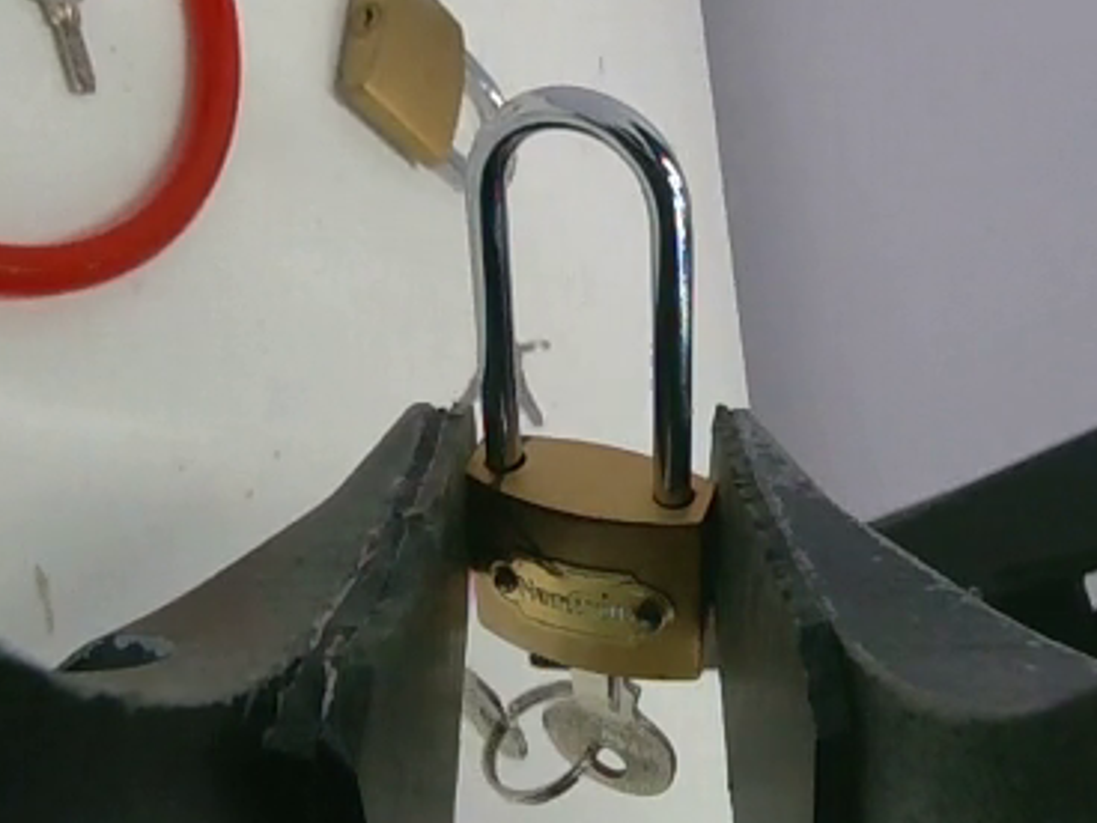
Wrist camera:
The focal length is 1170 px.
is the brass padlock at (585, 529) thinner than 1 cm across no
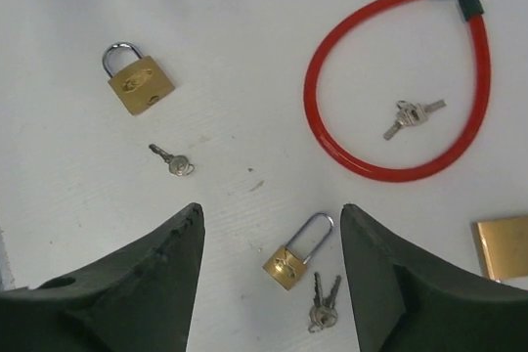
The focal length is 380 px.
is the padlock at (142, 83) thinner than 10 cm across yes
